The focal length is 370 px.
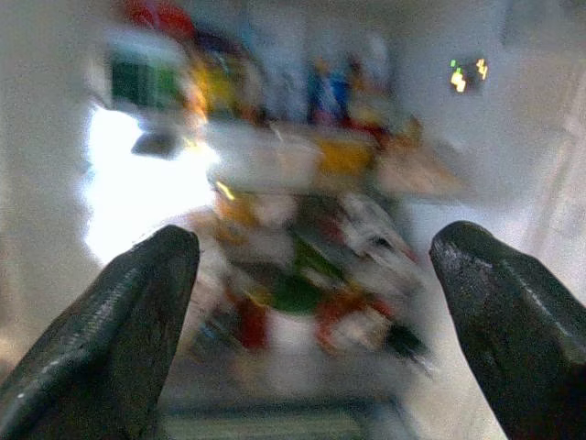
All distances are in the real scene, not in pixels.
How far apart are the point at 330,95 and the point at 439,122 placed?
8.04 inches

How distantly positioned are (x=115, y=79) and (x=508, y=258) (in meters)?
0.457

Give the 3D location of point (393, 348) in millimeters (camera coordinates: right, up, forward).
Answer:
(147, -194, 543)

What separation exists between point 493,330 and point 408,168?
0.433m

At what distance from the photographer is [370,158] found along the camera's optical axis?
0.582 metres

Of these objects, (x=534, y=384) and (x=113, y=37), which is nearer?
(x=534, y=384)

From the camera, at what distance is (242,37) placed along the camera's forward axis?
67.3cm

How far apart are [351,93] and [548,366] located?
0.654 meters

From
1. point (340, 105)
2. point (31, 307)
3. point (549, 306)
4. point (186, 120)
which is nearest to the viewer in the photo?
point (549, 306)

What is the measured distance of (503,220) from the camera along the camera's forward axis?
0.407m

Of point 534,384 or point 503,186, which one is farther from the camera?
point 503,186

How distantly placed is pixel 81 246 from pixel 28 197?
11.5cm

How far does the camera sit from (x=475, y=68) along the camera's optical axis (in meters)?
0.469

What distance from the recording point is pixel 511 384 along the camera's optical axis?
7.0cm

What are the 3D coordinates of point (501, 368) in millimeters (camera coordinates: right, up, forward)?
(41, -30, 73)

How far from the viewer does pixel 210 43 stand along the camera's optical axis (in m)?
0.590

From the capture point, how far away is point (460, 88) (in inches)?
19.71

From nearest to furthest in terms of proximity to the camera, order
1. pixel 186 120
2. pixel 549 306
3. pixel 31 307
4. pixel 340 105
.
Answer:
pixel 549 306, pixel 31 307, pixel 186 120, pixel 340 105

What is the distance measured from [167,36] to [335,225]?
393mm

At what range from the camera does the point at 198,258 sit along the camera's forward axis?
0.336 ft

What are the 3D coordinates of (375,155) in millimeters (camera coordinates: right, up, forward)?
(128, 93, 573)

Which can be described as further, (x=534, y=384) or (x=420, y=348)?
(x=420, y=348)

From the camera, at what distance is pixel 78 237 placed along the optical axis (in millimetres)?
441
